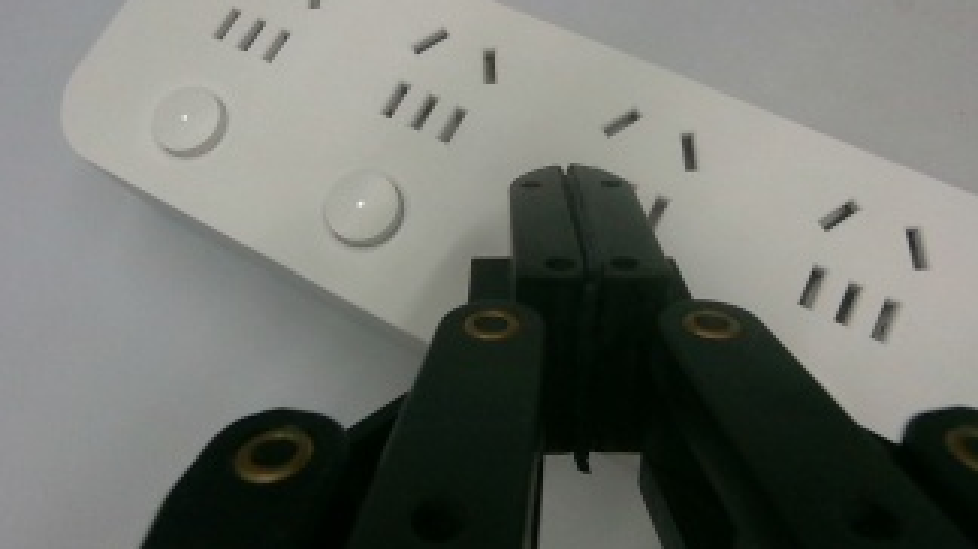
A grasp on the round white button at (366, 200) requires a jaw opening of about 15 mm.
